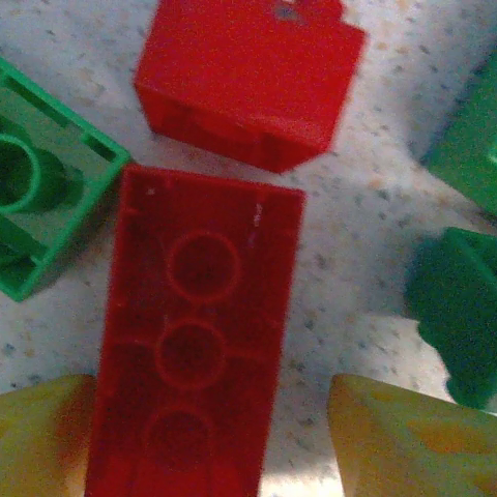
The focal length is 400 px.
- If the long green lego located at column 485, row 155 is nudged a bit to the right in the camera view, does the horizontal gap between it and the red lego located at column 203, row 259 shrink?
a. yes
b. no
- b. no
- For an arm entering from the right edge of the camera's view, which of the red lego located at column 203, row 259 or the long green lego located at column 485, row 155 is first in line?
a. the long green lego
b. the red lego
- a. the long green lego
